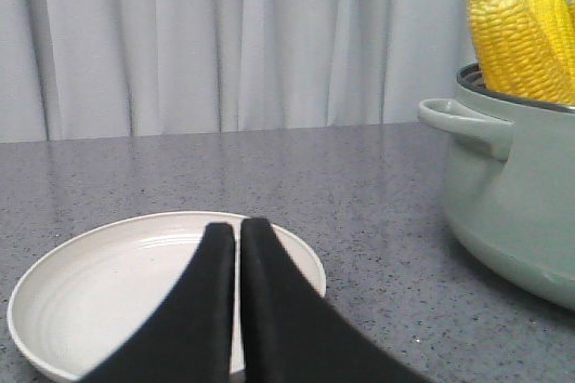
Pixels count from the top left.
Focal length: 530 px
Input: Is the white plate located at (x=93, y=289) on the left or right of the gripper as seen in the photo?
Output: Left
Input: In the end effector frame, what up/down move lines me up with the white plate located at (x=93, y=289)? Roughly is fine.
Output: 169 mm down
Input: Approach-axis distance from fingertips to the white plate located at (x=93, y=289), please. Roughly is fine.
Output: 200 mm
